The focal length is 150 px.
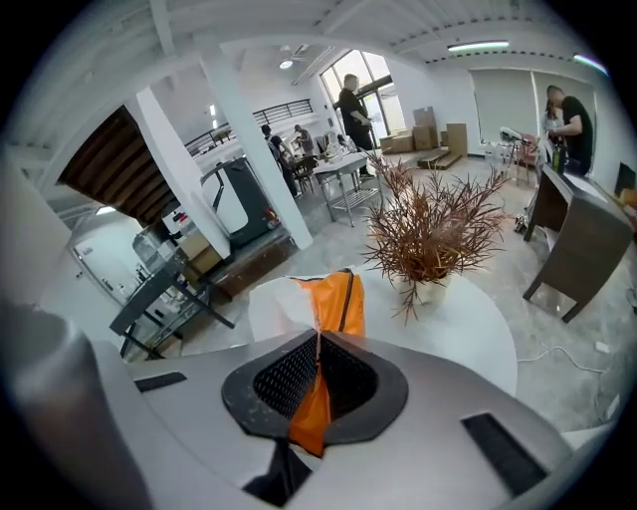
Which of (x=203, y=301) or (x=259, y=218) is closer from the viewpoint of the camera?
(x=203, y=301)

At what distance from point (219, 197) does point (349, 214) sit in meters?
1.617

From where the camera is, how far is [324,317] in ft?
0.371

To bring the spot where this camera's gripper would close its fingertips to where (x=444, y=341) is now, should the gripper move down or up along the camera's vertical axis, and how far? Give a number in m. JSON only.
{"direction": "down", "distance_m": 0.105}

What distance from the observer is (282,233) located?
71.22 inches

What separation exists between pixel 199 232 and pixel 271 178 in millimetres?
1055

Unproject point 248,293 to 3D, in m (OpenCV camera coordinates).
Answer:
(-0.844, 0.420, 1.645)

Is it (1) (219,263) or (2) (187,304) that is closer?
(2) (187,304)

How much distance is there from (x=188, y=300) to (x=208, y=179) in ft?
4.646

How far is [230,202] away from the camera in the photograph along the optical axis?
5.401 feet

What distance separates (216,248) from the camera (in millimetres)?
1583

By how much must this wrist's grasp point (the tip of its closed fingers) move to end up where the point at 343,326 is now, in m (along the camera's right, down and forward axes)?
(0.026, 0.003, 0.009)

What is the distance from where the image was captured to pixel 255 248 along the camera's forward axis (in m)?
1.767

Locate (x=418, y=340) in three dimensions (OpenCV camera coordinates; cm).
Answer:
(18.9, 15.9, 23.7)

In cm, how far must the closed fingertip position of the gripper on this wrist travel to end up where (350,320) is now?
3.5

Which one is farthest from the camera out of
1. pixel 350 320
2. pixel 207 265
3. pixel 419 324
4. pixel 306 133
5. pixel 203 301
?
pixel 306 133

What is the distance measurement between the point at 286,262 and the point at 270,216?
670 mm

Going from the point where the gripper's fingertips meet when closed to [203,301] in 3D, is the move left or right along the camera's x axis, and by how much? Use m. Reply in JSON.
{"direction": "left", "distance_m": 1.110}

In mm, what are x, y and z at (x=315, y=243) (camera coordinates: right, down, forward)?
(-65, -180, 1914)

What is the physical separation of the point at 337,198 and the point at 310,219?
0.514 metres

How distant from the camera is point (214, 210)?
164.3 centimetres

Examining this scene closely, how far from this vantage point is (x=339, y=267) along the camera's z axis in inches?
58.17

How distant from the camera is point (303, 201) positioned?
8.337 ft

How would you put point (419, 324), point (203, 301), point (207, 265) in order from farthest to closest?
point (207, 265), point (203, 301), point (419, 324)

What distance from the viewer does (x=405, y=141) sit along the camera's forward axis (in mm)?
3300

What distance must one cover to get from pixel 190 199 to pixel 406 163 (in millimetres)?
3792
